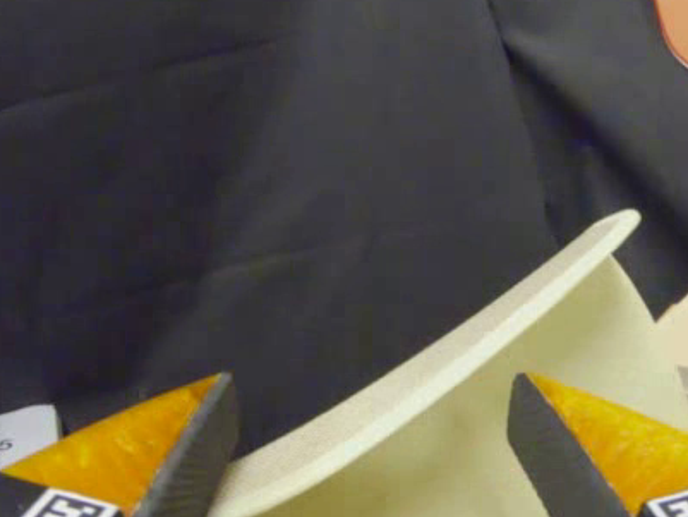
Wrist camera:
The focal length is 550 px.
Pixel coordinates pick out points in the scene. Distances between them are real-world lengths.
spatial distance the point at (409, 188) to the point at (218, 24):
40.9 centimeters.
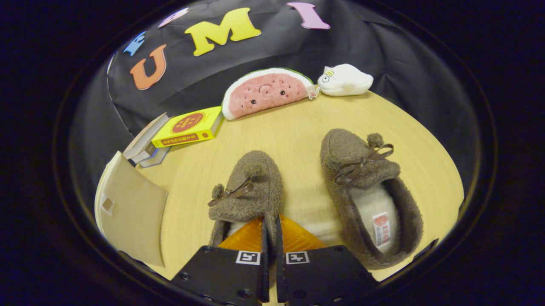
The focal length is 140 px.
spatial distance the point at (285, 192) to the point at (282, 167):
5.2 centimeters.
